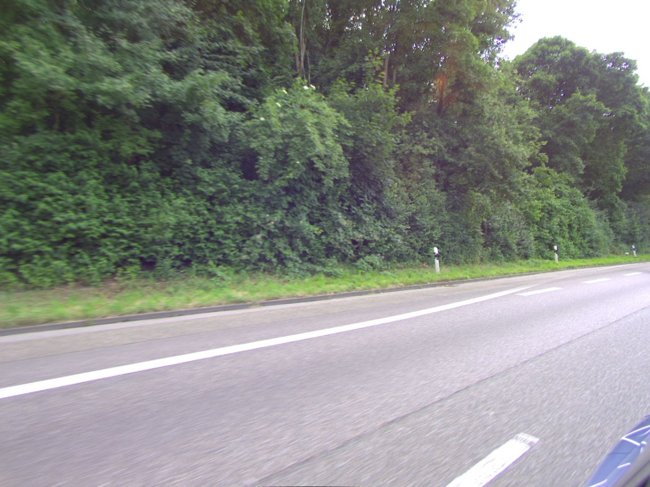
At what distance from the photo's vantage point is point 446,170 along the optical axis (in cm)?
2074

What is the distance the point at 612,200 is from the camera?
43336mm

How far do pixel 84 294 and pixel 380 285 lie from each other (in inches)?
312

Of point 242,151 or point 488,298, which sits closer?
point 488,298

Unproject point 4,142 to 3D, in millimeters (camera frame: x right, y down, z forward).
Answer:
(-7657, -2323, 9345)

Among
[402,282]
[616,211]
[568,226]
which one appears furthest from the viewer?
[616,211]

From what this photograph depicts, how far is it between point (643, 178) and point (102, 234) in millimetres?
60260

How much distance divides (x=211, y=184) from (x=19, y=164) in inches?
184

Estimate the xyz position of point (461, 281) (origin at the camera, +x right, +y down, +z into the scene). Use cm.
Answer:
(509, 135, 1526)

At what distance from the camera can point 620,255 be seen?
3567 cm

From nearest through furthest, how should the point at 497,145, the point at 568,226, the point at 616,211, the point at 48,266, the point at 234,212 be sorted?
the point at 48,266
the point at 234,212
the point at 497,145
the point at 568,226
the point at 616,211

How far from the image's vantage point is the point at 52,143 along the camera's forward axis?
941cm

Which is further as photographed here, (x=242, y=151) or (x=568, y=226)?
(x=568, y=226)

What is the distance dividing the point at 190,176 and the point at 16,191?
4421 millimetres

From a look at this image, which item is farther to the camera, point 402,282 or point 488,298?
point 402,282

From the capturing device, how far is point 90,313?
704 cm

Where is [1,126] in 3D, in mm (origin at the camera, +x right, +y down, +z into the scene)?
(-7556, -2623, 9137)

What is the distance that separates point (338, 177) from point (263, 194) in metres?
3.03

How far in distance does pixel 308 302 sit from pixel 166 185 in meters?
5.29

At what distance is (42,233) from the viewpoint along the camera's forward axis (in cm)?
904

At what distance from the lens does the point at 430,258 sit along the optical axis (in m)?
18.4

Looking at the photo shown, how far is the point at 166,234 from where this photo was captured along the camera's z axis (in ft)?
32.9

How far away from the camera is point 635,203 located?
4882 centimetres
